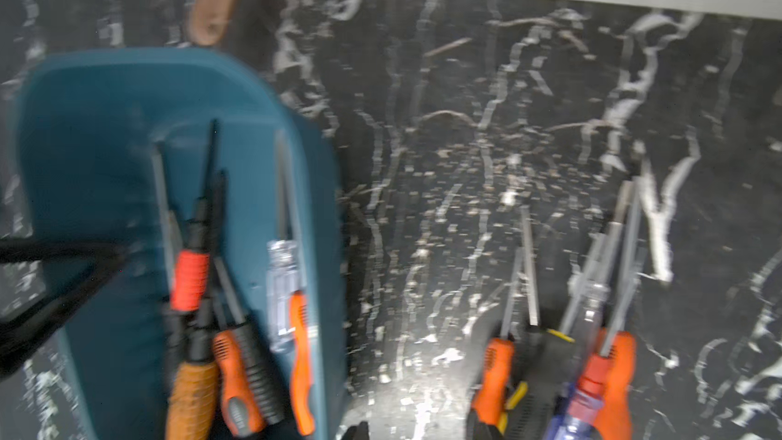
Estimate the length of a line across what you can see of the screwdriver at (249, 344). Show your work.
Physical size ~ 12.2 cm
Endpoints: (216, 258), (280, 421)
Size in the image = sqrt((280 - 216)**2 + (421 - 258)**2) = 175 px
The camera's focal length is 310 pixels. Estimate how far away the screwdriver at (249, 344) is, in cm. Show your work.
Depth = focal length * physical size / size in the image = 310 * 12.2 / 175 = 21.6 cm
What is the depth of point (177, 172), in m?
0.22
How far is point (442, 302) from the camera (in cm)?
22.3
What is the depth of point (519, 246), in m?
0.21
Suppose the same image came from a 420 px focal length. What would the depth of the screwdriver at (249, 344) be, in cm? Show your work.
Depth = focal length * physical size / size in the image = 420 * 12.2 / 175 = 29.3 cm
